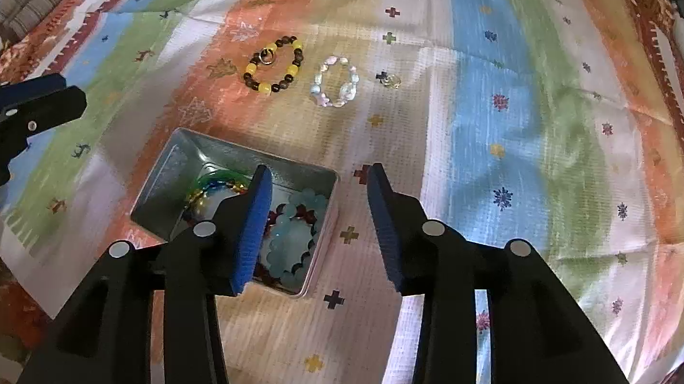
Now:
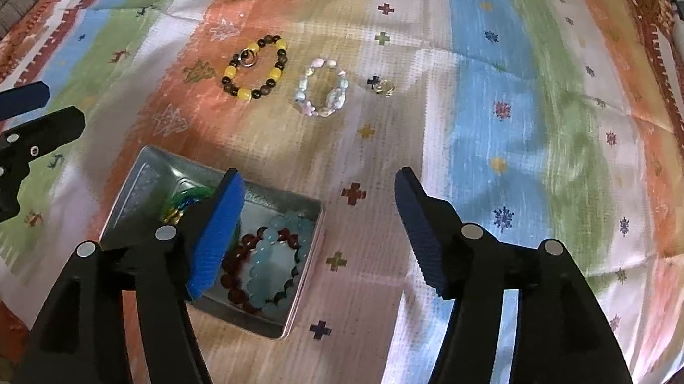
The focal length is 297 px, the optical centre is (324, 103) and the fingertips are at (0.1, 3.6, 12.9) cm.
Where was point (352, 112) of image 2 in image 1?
[363, 103]
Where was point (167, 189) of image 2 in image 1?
[193, 173]
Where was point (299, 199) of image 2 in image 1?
[316, 179]
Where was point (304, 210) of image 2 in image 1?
[320, 188]
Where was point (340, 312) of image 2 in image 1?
[352, 282]
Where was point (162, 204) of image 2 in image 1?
[188, 186]
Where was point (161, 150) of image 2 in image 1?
[192, 132]
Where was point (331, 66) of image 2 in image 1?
[343, 63]
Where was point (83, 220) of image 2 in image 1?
[109, 204]
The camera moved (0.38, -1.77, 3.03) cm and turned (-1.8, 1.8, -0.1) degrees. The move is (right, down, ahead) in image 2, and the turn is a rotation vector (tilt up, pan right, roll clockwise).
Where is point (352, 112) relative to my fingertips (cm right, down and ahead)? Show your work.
In image 1: (363, 103)
Lens distortion: small
Without the rotation = (363, 103) rotated by (1.8, -1.8, 0.1) degrees = (354, 94)
Shift in y = 94 - 112 = -18 px
Pixels from centre = 94 - 103 = -9 px
Depth = (focal length × move down - pixels from centre × move ahead) / shift = (297 × (-1.77) - (-9) × 3.03) / (-18) = (-525.69 - (-27.27)) / (-18) = -498.42 / (-18) = 27.7 cm
Right of the camera = (x - centre x) × depth / focal length = (352 - 324) × 27.7 / 297 = 2.6 cm
Down from the camera = (y - centre y) × depth / focal length = (112 - 103) × 27.7 / 297 = 0.8 cm
Offset = (right, down, depth) - fingertips = (2.6, 0.8, 27.7) - (0.1, 3.6, 12.9) = (2.5, -2.8, 14.8) cm
Between the fingers? no
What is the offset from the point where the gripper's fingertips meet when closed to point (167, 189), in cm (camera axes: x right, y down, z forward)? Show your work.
In image 1: (193, 173)
Lens distortion: too large to triangulate
Depth ≈ 21.9 cm
Right of the camera ≈ -13.3 cm
Down from the camera ≈ 7.3 cm
Offset = (right, down, depth) - fingertips = (-13.3, 7.3, 21.9) - (0.1, 3.6, 12.9) = (-13.4, 3.7, 9.0) cm
Between the fingers? no
